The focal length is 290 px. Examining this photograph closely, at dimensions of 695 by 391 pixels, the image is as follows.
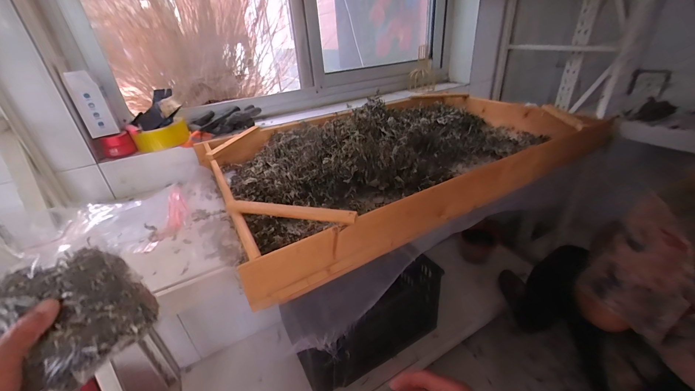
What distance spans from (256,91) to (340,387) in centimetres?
104.4

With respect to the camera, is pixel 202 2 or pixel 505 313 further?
pixel 505 313

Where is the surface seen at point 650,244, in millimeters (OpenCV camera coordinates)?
(471, 76, 455)

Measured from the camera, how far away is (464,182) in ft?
1.604

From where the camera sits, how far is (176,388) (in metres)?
0.961

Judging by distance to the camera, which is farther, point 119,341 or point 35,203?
point 35,203

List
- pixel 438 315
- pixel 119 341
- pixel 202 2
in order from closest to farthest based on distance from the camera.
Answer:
pixel 119 341 < pixel 202 2 < pixel 438 315

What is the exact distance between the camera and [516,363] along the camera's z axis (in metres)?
1.124

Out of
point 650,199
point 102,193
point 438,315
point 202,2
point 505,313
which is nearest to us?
point 650,199

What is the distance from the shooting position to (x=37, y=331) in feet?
0.830

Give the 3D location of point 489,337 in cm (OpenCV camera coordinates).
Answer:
(58.7, 58.7, 121.4)

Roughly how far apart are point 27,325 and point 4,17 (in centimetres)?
61.1

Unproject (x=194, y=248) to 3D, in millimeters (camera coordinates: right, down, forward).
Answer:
(-264, 92, 507)

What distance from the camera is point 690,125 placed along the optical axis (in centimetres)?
105.1

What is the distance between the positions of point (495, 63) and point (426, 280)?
3.055 ft

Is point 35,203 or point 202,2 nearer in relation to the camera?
point 35,203

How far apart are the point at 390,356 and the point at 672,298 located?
30.60 inches

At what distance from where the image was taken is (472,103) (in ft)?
3.327

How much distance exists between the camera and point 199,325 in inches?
39.74

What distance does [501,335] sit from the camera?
4.095 ft

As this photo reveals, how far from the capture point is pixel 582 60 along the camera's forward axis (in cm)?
103.9

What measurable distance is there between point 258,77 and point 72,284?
3.030 ft

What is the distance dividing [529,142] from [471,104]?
0.916 feet
